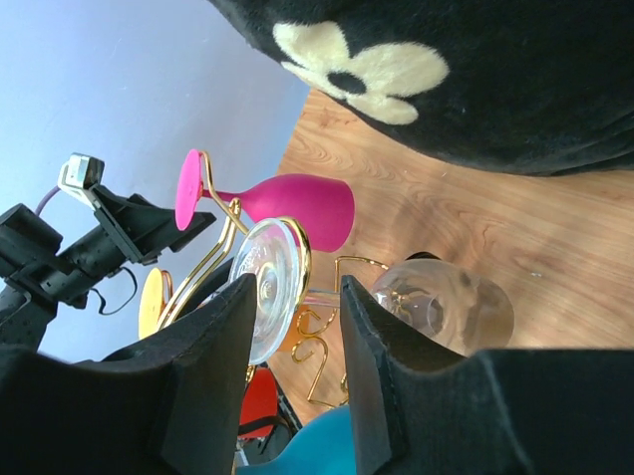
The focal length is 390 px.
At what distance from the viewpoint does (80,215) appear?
74.2 centimetres

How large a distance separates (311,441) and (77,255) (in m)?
0.373

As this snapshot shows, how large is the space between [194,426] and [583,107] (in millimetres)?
243

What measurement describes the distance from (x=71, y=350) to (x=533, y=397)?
3.284 ft

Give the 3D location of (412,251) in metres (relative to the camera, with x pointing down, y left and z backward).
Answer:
(0.017, -0.119, -0.485)

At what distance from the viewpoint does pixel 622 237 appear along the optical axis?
312mm

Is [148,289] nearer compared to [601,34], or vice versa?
[601,34]

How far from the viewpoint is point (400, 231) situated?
508 millimetres

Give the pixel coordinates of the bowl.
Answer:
[447, 309]

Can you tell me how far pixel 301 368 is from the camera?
606 mm

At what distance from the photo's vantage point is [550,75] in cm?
19.0

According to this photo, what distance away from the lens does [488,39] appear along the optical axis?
0.569 feet

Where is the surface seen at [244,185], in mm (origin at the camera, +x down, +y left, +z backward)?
(-117, 163, -872)

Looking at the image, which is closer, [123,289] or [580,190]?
[580,190]

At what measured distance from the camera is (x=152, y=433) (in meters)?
0.059

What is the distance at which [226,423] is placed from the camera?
98mm

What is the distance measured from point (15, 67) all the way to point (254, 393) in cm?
63.5

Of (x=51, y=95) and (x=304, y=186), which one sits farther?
(x=51, y=95)
